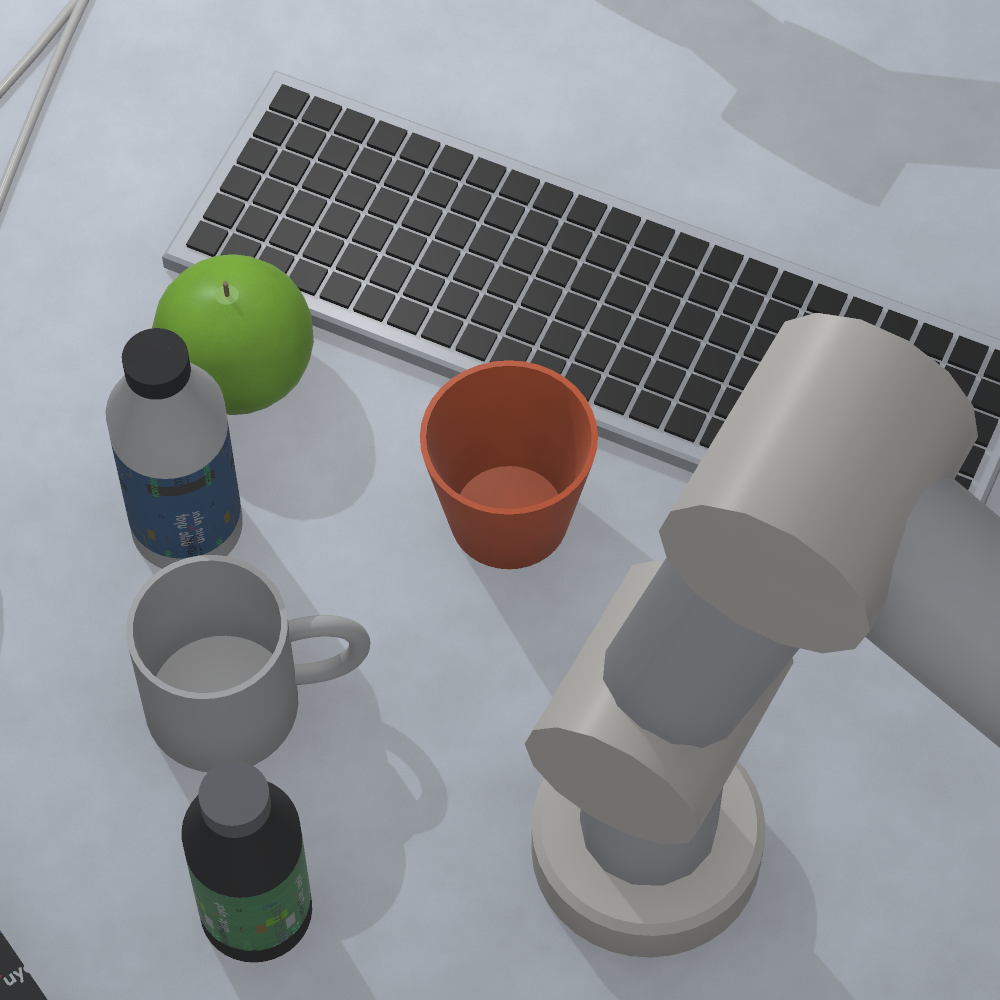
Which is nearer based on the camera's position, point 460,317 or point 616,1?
point 460,317

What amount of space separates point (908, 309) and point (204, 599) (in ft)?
1.283

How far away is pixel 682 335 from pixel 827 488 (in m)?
0.529

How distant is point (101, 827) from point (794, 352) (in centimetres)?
51.8

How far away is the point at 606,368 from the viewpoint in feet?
5.195

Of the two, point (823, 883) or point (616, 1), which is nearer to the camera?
point (823, 883)

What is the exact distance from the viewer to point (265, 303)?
1.536 m

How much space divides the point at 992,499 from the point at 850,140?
0.738 feet

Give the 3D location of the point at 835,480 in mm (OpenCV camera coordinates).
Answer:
(114, -7, 1069)

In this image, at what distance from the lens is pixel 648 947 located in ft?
4.695

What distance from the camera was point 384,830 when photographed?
58.16 inches

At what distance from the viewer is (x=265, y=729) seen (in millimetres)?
1471

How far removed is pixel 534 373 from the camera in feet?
4.954

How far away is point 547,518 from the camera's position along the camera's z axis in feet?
4.881

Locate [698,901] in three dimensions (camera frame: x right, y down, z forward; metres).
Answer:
(0.089, 0.181, 1.422)

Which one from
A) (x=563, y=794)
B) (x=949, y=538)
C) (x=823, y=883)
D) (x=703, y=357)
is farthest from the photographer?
(x=703, y=357)

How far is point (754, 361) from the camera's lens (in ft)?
5.200
